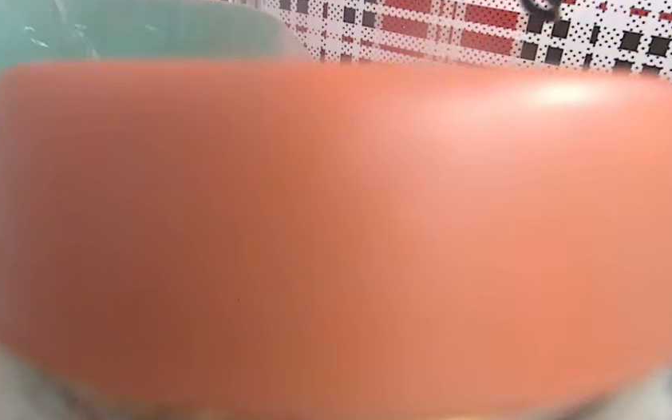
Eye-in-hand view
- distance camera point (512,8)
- Roughly 670 mm.
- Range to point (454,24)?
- Roughly 713 mm.
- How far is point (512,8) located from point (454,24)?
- Roughly 78 mm.
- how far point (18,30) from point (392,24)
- Roughly 548 mm.
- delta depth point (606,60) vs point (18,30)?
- Roughly 358 mm.
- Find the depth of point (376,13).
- Roughly 753 mm.
